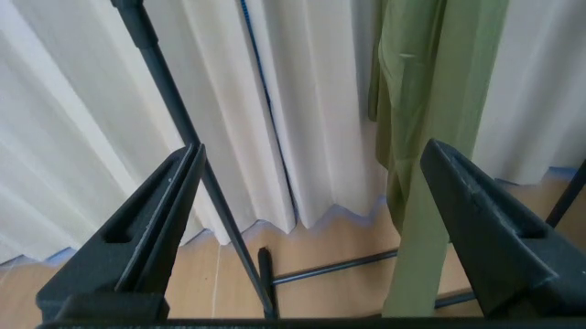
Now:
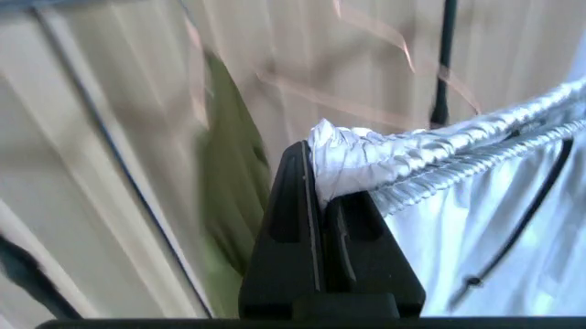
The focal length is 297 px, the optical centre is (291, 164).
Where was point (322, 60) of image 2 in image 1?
out of view
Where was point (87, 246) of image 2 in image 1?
[182, 81]
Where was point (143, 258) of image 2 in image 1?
[236, 113]
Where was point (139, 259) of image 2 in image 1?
[232, 114]
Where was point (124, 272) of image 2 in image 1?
[215, 127]
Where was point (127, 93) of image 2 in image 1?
out of view
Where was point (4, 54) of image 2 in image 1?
out of view
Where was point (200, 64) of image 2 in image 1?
out of view
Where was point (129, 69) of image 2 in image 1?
out of view
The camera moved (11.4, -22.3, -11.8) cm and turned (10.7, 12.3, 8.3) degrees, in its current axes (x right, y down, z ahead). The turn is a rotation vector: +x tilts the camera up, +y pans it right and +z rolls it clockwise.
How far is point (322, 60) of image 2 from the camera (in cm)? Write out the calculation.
Match in image 1: out of view, so can't triangulate
Depth: about 71.2 cm
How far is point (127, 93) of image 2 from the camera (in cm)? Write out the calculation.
Match in image 1: out of view, so can't triangulate
Depth: about 58.1 cm
